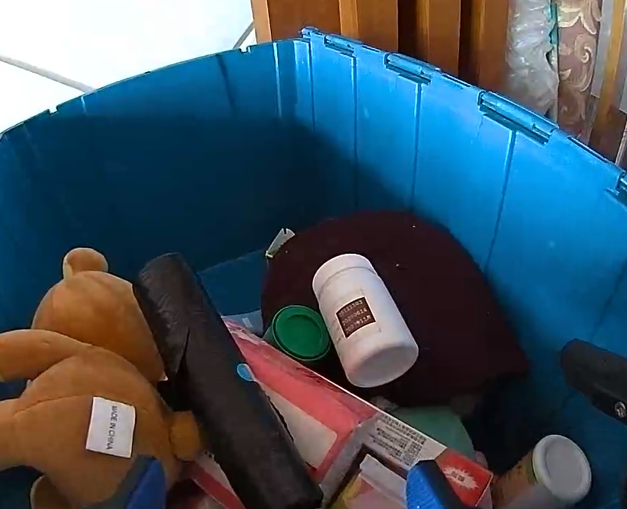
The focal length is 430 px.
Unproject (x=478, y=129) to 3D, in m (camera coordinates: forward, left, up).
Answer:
(0.286, -0.117, 0.094)

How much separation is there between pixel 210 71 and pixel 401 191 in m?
0.258

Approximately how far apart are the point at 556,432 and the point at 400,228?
0.196 m

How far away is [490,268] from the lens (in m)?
0.309

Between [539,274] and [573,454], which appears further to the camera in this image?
[539,274]

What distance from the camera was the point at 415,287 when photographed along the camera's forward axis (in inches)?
11.83

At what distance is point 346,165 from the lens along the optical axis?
18.54 inches

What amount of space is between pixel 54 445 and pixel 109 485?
3.0 cm

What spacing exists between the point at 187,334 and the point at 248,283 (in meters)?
0.367

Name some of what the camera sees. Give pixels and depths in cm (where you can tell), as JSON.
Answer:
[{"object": "dark red hat", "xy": [423, 272], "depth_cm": 31.1}, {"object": "white bottle", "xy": [364, 321], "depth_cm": 25.1}, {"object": "brown teddy bear", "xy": [73, 398], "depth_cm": 15.4}, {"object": "blue bin", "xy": [423, 160], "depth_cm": 35.2}, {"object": "white-capped bottle", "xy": [549, 478]}, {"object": "black roll", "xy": [227, 398], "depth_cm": 18.5}]

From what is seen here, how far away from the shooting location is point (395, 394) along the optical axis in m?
0.264

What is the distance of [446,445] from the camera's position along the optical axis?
9.65 inches

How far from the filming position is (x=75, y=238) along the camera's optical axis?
46.7 cm

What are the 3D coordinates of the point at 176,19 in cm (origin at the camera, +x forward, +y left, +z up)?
(57.1, 19.4, 37.4)

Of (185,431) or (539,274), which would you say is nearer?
(185,431)

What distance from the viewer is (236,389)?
188mm

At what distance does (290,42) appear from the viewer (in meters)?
0.477

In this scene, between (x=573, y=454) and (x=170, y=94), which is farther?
(x=170, y=94)
